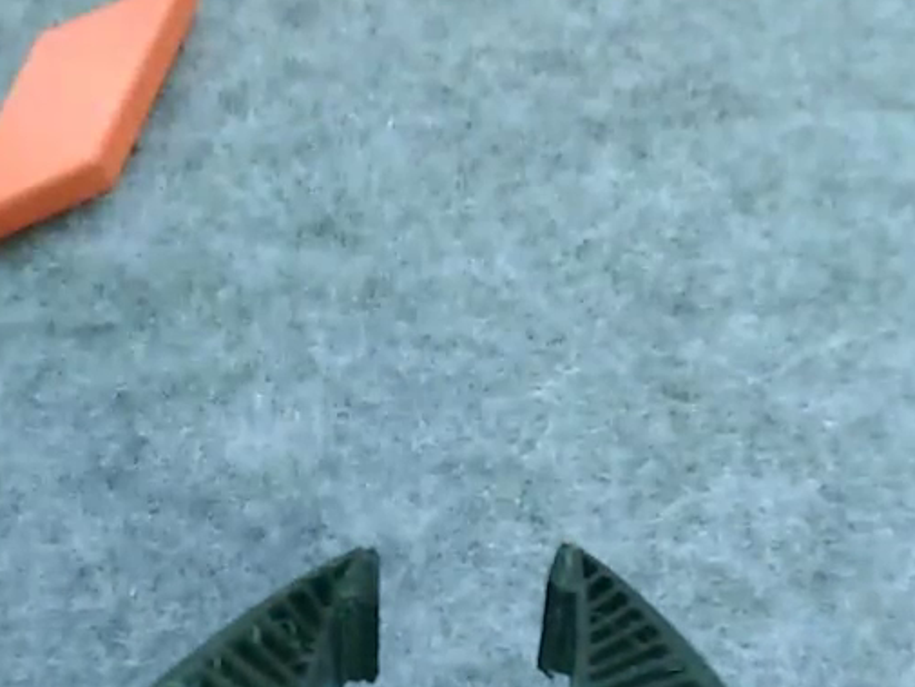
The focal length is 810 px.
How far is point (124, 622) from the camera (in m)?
0.146
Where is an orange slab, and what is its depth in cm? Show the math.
Pixel: (57, 147)
Endpoints: (12, 85), (132, 146)
Size in the image = √((132 − 12)² + (146 − 85)²) = 135 px
Physical size ≈ 2.8 cm
Distance from the camera = focal length × physical size / size in the image = 810 × 2.8 / 135 = 16.8 cm
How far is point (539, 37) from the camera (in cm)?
17.5
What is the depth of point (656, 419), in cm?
15.1
